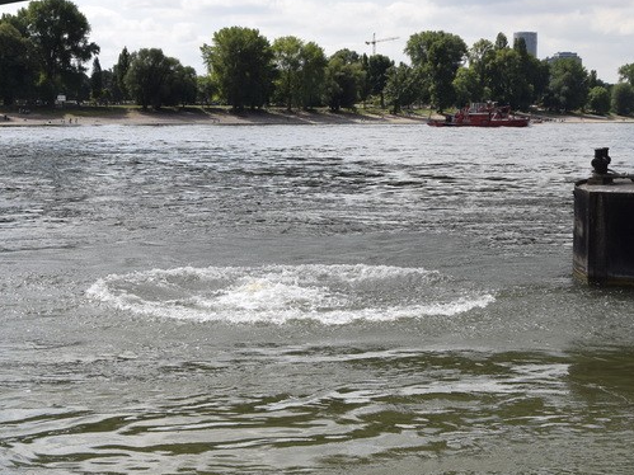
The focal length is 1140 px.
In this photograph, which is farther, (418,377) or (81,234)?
(81,234)

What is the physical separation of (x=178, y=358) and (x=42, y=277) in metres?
6.99

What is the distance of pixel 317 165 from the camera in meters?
57.0

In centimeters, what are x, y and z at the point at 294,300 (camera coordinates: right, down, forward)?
(-34, 94, 1695)

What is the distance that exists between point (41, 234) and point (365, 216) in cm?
887

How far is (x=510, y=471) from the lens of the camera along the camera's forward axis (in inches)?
354

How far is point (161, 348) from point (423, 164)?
156 ft

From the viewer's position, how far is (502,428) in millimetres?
10224

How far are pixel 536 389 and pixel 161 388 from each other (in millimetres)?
3844

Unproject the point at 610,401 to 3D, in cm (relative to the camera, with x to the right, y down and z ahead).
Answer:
(288, 162, 1125)

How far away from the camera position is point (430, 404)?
36.2 ft

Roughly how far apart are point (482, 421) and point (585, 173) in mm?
44479

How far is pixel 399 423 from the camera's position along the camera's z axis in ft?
33.9

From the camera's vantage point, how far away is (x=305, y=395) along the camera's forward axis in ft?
37.2

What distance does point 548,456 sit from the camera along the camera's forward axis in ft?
30.8

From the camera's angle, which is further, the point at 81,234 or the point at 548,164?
the point at 548,164

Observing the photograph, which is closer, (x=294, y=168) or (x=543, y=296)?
(x=543, y=296)

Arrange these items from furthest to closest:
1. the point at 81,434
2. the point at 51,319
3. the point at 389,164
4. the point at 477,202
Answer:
the point at 389,164, the point at 477,202, the point at 51,319, the point at 81,434

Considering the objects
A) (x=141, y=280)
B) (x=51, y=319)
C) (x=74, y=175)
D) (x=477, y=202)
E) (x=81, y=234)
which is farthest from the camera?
(x=74, y=175)

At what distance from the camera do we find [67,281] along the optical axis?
18.8m

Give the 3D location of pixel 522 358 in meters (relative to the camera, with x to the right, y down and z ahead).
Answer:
(2.37, 1.40, 13.19)

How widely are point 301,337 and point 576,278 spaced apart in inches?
262

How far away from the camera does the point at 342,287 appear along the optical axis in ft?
59.9
